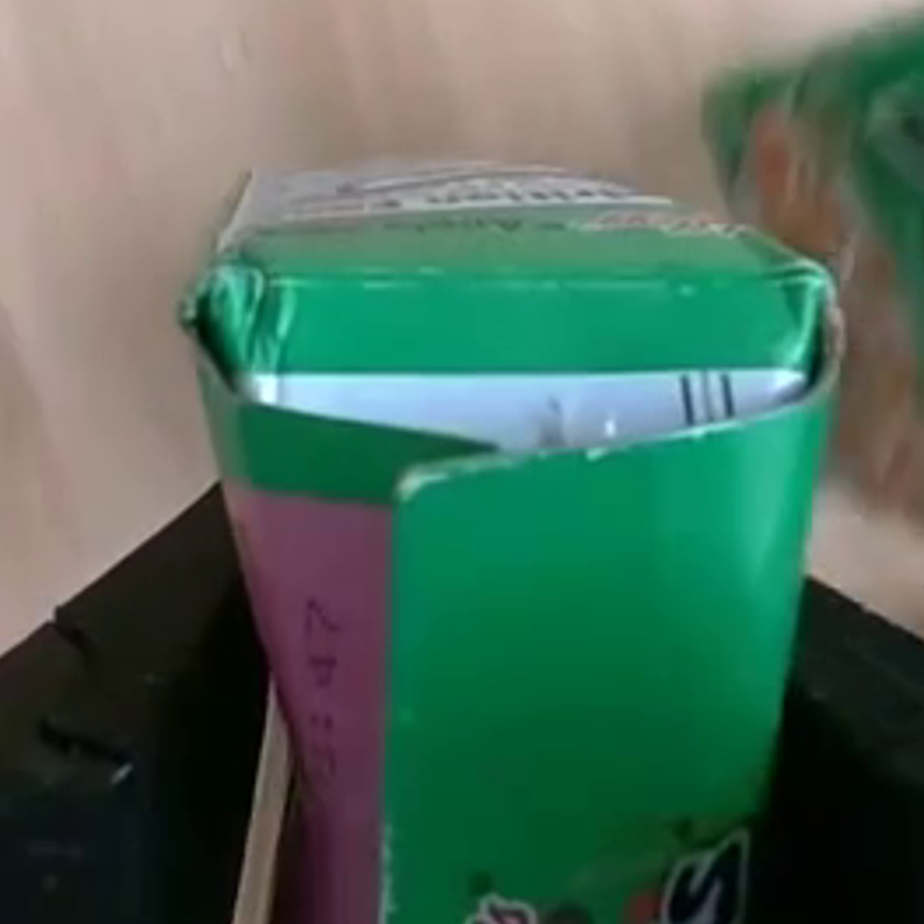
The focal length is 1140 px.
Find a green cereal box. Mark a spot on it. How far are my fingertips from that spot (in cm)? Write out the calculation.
Where the fingertips would meet: pixel (438, 517), depth ≈ 10.9 cm
Green cereal box: pixel (523, 362), depth ≈ 6.0 cm
Ahead = object depth - fingertip depth = 6.0 - 10.9 = -4.9 cm
Right of the fingertips ≈ 0.0 cm
Down from the fingertips ≈ -1.6 cm
Distance = √(ahead² + right² + down²) = √((-4.9)² + 0.0² + (-1.6)²) = 5.2 cm
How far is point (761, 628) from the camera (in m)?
0.062
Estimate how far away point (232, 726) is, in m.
0.080
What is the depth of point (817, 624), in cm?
7.4
